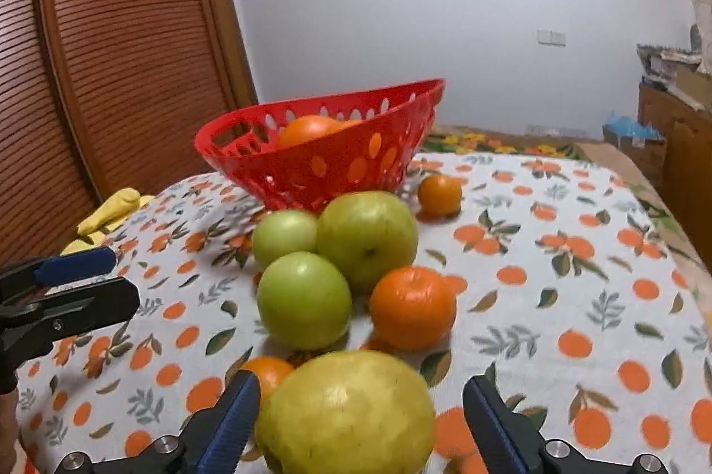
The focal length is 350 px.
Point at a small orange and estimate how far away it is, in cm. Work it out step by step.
Pixel: (413, 307)
Opposite edges: (372, 322), (454, 292)
Span in the image = √((454 - 372)² + (322 - 292)²) = 87 px
Real span ≈ 4.4 cm
Depth = focal length × real span / span in the image = 350 × 4.4 / 87 = 17.7 cm
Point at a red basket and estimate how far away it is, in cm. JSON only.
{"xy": [363, 157], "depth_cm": 23.5}
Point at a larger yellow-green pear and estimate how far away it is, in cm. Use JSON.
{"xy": [343, 429], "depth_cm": 9.5}
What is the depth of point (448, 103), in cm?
189.1
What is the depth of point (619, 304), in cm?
17.3
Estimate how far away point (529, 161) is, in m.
0.354
